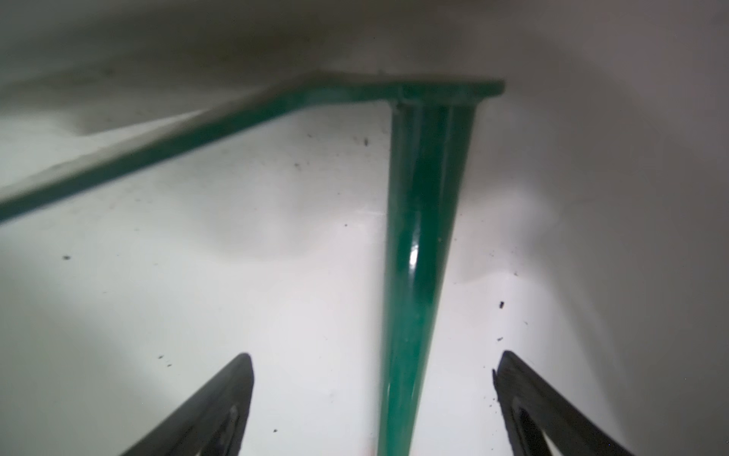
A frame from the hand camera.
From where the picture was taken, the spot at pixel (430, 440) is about 180 mm away.
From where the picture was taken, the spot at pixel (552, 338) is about 123 mm away.
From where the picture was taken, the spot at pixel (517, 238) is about 99 mm away.
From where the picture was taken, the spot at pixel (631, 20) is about 67 mm away.
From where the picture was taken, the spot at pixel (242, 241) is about 107 mm away.
